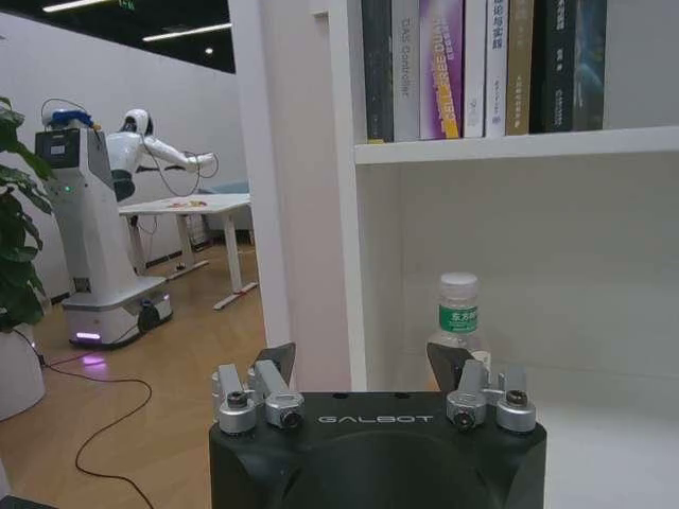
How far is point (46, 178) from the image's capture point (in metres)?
1.873

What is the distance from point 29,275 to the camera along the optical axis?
67.99 inches

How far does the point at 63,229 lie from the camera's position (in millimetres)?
2222

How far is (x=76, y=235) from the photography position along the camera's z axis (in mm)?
2211

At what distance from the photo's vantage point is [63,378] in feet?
6.707

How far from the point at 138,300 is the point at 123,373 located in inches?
20.29

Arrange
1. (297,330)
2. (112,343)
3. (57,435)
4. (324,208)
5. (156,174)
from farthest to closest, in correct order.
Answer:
(156,174)
(112,343)
(57,435)
(297,330)
(324,208)

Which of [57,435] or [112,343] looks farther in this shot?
[112,343]

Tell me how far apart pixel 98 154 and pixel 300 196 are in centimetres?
201.7

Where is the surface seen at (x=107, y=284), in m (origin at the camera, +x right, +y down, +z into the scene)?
(-1.278, 0.137, 2.269)

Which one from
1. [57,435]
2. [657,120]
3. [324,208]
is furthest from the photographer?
[57,435]

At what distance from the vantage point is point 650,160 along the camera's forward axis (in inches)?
19.42

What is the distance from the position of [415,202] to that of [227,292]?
2.745 m

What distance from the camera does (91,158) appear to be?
2.144 metres

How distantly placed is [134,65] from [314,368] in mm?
3922

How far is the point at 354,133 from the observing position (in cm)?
37.5

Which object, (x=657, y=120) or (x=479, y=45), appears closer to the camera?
(x=479, y=45)

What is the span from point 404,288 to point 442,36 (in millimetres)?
353

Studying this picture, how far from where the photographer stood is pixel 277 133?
634mm

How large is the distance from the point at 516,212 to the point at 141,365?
209.7 cm

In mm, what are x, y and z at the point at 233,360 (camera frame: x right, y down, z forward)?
(-545, 508, 2112)

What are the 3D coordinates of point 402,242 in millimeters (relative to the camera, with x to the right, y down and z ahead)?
(90, -26, 614)

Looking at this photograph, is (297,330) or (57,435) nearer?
(297,330)
